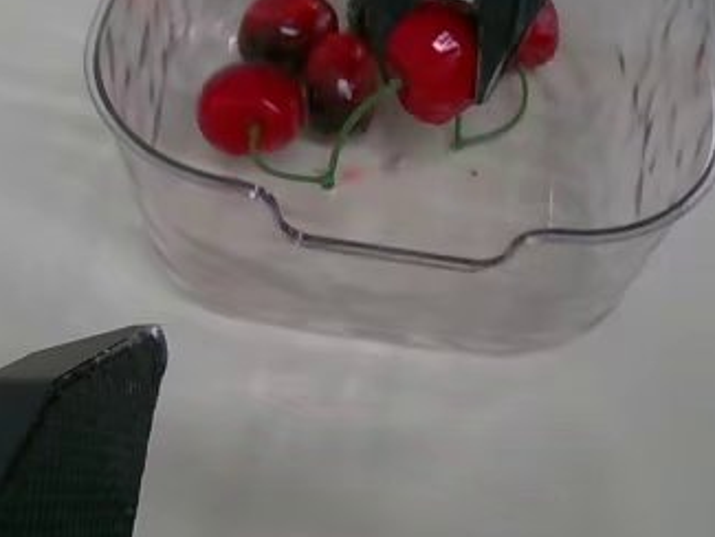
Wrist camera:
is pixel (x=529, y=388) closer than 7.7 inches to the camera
no
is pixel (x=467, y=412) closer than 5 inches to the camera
no
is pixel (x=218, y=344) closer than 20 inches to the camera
yes
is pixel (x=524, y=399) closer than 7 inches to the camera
no
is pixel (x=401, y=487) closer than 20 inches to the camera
yes
